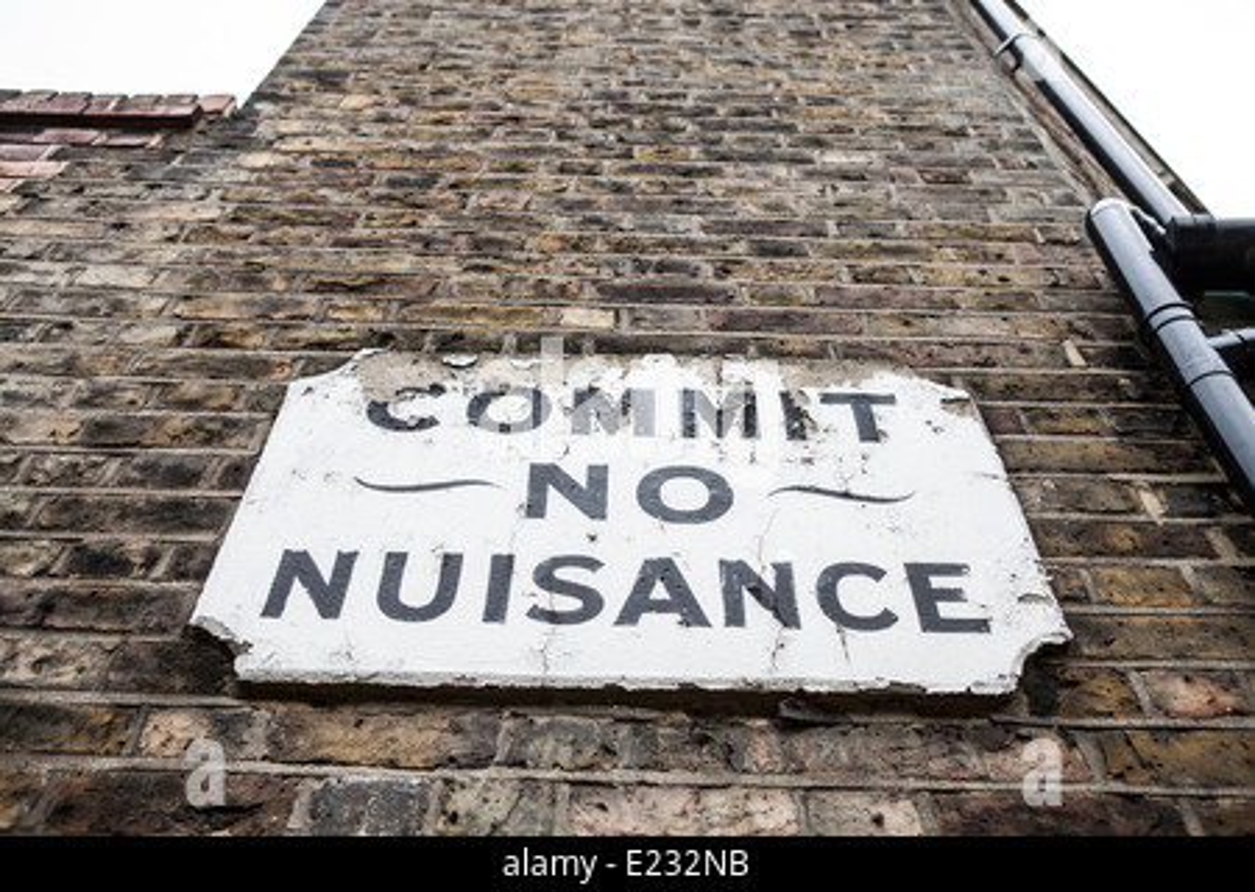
longest extent of the weathered brick seen at column 168, row 806: 22.0 cm
